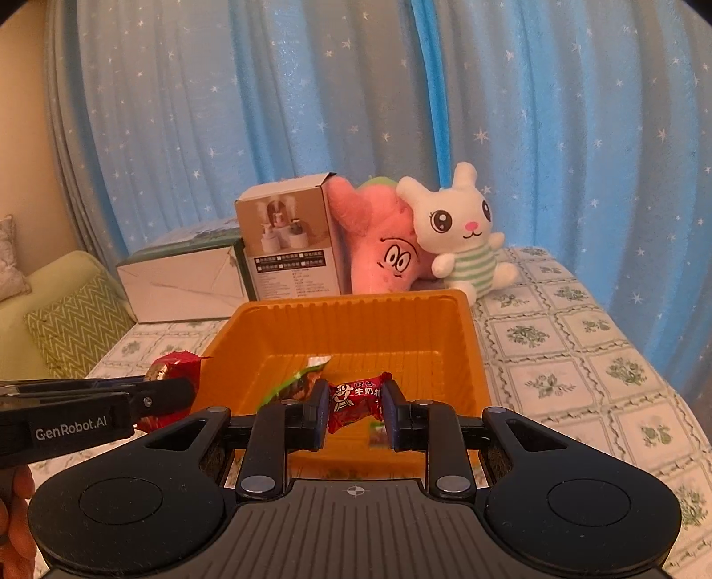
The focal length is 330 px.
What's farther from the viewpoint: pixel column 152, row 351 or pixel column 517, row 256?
Given pixel column 152, row 351 and pixel column 517, row 256, the farther one from the lens is pixel column 517, row 256.
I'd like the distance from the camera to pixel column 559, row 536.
From where the picture was taken, pixel column 559, row 536 is about 3.7 centimetres away.
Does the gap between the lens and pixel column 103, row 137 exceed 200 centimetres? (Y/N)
N.
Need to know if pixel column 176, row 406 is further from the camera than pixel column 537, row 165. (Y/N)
N.
